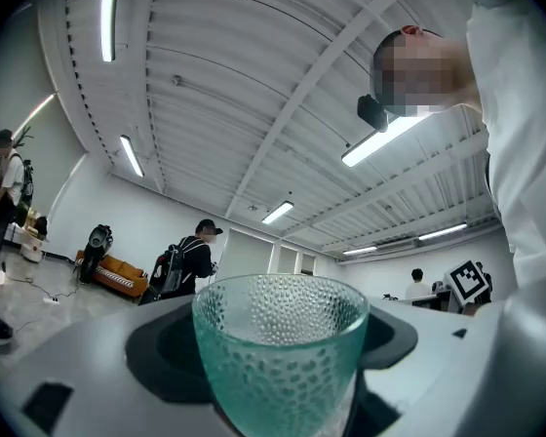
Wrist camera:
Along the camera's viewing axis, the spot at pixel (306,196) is 285.6cm out.
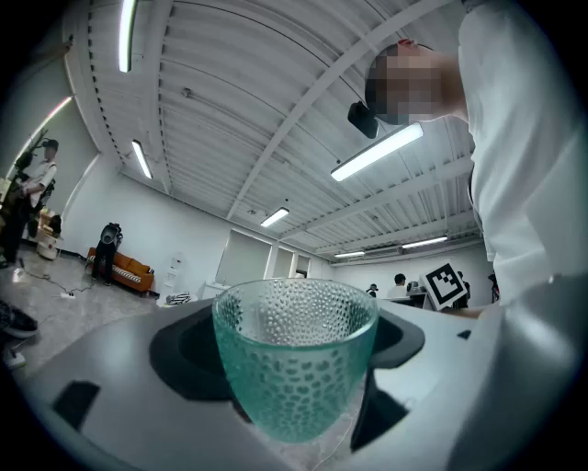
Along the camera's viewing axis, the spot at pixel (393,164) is 161.7cm out.
